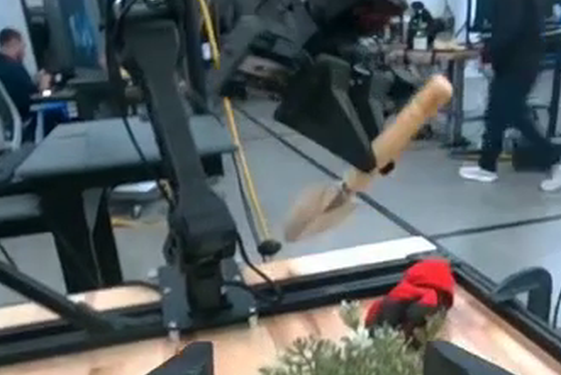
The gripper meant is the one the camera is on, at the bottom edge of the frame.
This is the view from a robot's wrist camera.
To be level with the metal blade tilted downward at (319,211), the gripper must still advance 11.6 in.
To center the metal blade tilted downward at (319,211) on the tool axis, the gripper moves 1.0 in right and 1.8 in down.
